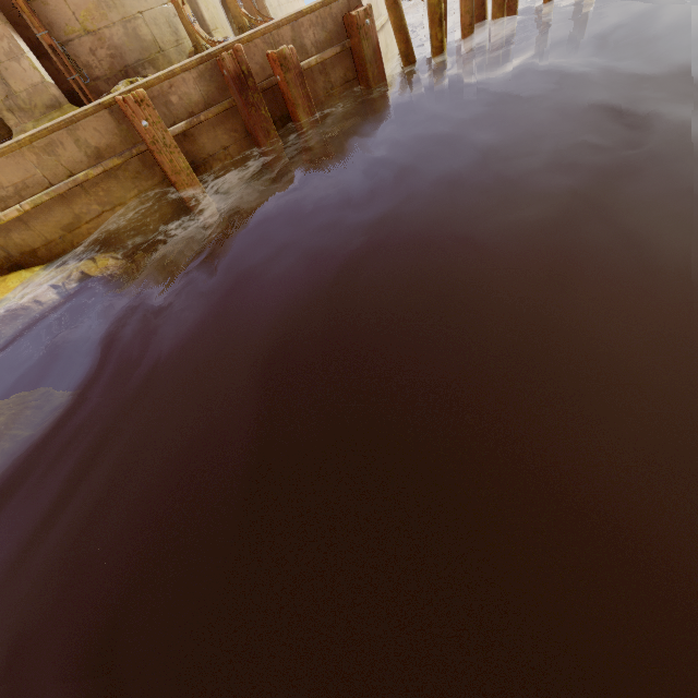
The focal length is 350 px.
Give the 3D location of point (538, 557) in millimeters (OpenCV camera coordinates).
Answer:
(1000, 1104, 1845)

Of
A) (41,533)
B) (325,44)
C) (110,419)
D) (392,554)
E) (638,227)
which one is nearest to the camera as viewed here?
(392,554)

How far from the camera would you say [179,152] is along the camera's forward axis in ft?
18.9

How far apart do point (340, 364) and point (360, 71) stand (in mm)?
6716

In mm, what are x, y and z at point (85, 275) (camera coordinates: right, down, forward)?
(-4337, -1212, 5746)

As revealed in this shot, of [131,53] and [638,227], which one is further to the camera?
[131,53]

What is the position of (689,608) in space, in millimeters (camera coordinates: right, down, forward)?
(1517, 1153, 1554)

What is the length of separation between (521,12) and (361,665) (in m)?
18.7

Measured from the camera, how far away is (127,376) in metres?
4.37

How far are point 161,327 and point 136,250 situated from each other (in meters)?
2.36

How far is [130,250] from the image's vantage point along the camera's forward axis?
6.31m

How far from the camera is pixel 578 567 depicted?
5.80 ft

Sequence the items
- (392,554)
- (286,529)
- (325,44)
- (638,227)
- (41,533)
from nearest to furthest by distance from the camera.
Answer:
(392,554) → (286,529) → (41,533) → (638,227) → (325,44)

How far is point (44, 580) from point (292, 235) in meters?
4.95

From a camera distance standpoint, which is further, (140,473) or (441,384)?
(140,473)

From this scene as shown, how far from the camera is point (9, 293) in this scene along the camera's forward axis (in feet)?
17.5

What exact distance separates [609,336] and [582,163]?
3.02m

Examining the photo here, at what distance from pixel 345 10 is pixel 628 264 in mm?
7012

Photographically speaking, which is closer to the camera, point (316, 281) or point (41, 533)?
point (41, 533)

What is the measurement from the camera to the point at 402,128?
7762 mm

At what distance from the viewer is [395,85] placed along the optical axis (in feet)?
31.0

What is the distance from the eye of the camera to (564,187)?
13.6 feet

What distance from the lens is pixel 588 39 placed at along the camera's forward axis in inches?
309
